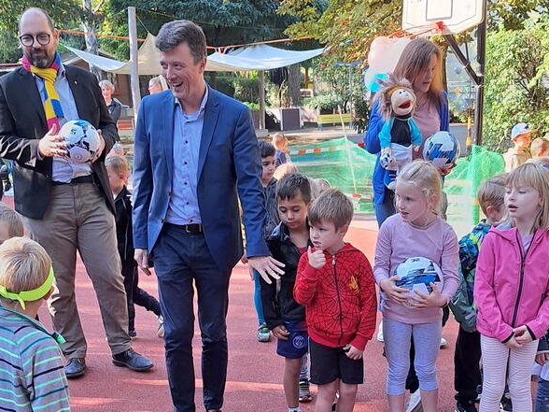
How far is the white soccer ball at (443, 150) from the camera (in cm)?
419.9
